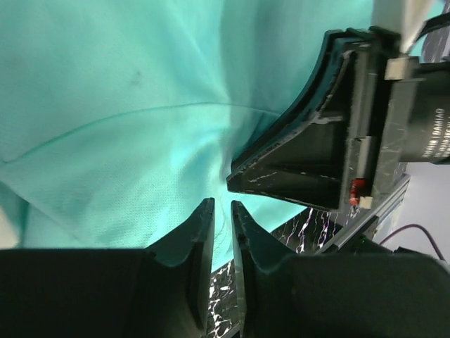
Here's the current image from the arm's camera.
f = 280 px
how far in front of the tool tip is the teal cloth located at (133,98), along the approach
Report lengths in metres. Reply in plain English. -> It's 0.041 meters.
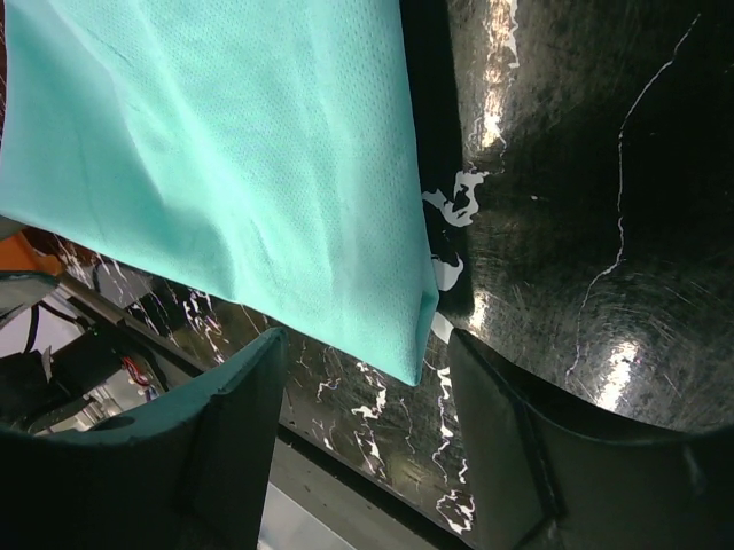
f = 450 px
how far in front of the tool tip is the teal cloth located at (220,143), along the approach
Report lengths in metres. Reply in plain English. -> It's 0.067 meters.
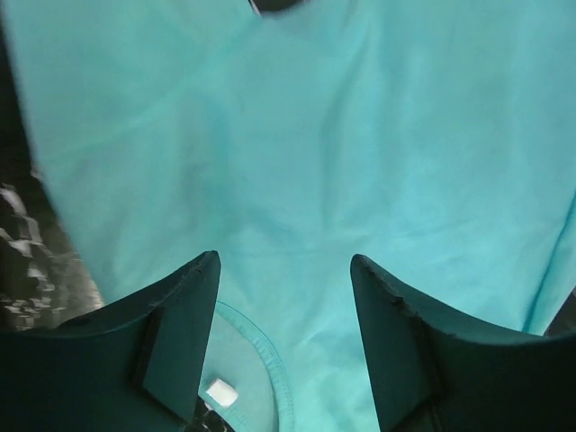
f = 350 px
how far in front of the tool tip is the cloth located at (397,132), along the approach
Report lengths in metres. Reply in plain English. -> It's 0.187 meters.
